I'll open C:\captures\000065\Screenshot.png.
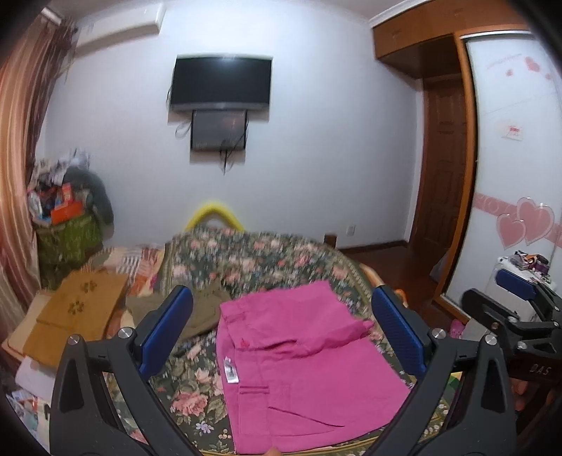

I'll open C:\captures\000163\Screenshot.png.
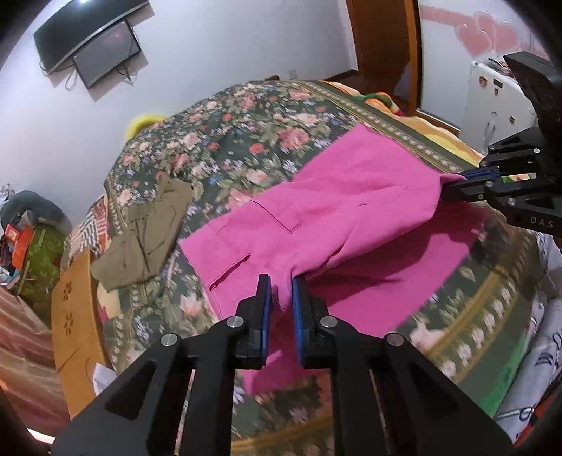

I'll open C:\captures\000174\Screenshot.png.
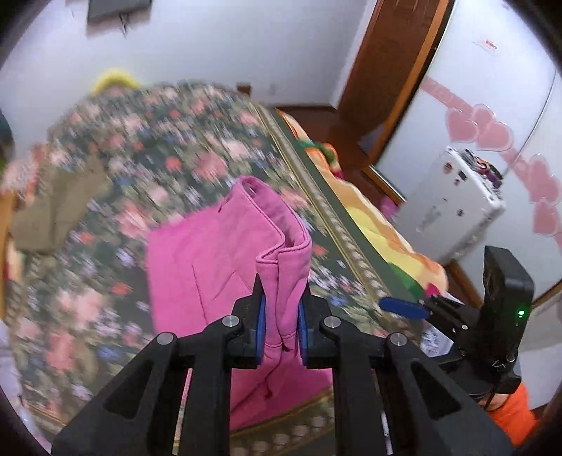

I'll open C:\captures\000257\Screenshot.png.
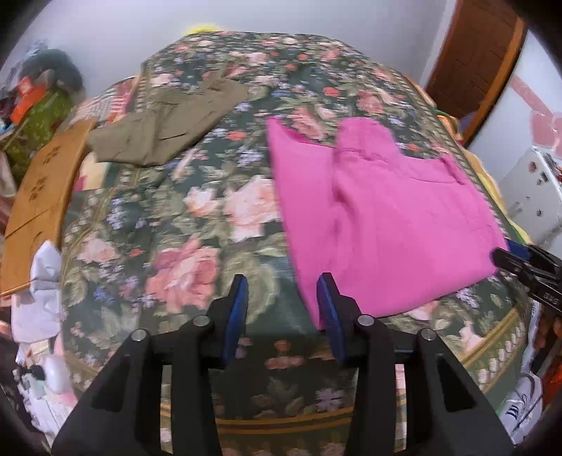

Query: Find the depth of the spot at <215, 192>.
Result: 19.0cm.
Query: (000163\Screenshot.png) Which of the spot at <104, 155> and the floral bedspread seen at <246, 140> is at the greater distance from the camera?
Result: The spot at <104, 155>.
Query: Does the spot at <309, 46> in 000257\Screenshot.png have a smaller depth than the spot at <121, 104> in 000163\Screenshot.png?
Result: Yes.
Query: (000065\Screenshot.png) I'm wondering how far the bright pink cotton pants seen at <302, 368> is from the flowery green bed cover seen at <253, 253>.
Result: 54.8cm.
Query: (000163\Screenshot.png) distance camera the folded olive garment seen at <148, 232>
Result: 42.5cm.
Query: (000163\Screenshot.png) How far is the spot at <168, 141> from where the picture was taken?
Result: 53.6cm.
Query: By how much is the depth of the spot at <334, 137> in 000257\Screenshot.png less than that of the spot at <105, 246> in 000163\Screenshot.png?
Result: 21.4cm.
